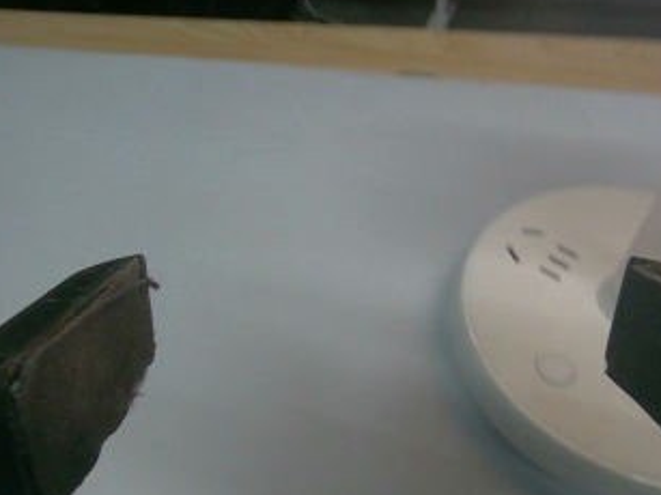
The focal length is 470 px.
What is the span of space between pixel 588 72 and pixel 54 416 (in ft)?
1.21

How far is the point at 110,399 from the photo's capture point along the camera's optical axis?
0.242ft

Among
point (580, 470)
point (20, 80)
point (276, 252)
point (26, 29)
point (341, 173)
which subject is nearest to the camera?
point (580, 470)

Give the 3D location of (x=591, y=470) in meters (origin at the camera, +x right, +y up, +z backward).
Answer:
(0.077, -0.065, -0.136)

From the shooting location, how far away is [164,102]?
1.074 ft

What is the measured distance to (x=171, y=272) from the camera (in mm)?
231

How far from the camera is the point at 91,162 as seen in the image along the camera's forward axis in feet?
0.96

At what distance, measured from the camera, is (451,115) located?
0.28 metres

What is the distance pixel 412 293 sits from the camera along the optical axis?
8.15 inches

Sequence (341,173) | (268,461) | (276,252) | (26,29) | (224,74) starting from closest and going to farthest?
(268,461), (276,252), (341,173), (224,74), (26,29)

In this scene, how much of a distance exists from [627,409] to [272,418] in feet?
0.39

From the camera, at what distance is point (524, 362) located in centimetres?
15.2

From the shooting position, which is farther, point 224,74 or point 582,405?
point 224,74

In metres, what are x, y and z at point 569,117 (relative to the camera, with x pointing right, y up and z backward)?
(0.138, 0.075, -0.269)

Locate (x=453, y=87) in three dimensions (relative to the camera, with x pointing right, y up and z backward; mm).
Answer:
(79, 103, -300)

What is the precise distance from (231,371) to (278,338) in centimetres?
2.3

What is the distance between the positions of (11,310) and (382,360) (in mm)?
181

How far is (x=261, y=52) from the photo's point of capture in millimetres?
381

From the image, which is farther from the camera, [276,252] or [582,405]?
[276,252]

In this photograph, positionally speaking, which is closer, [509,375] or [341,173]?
[509,375]

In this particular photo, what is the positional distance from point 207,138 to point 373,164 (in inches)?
4.30

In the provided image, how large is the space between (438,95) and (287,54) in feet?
0.47

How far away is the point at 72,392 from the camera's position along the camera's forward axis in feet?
0.21
